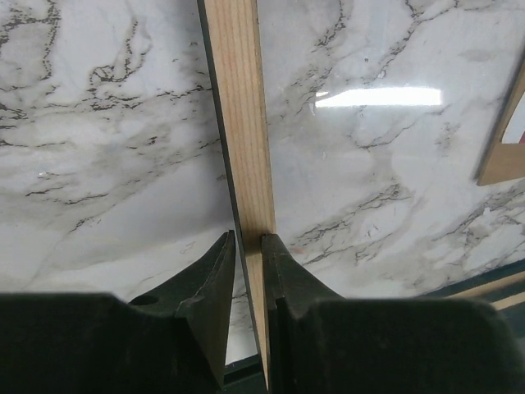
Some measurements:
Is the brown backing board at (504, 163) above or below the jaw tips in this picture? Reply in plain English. In the picture, the brown backing board at (504, 163) is above the jaw tips.
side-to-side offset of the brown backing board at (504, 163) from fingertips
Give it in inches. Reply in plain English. The arm's lateral step to align the jaws with the brown backing board at (504, 163) is 6.0 inches right.
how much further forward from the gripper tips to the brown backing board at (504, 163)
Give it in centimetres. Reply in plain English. For the fingertips to be even with the brown backing board at (504, 163), the arm must advance 6.1 centimetres.
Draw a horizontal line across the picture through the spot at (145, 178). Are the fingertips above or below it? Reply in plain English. The fingertips appear below the spot at (145, 178) in the picture.
